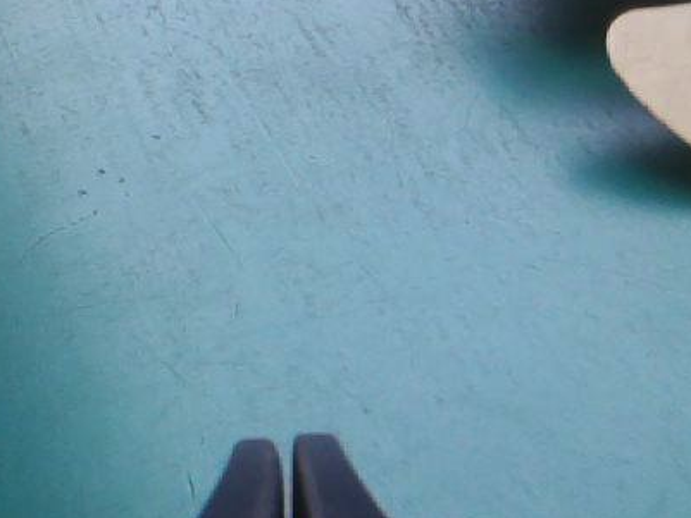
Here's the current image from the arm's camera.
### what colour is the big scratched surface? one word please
teal

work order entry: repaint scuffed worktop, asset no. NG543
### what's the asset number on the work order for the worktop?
the asset number is NG543.

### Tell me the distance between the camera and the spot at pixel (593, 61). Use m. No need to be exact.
I'd estimate 0.41 m.

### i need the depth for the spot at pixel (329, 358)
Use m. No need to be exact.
I'd say 0.30 m.

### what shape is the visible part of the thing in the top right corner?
a wedge with a rounded corner

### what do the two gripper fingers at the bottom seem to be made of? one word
plastic

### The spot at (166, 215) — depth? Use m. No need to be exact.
The spot at (166, 215) sits about 0.34 m away.

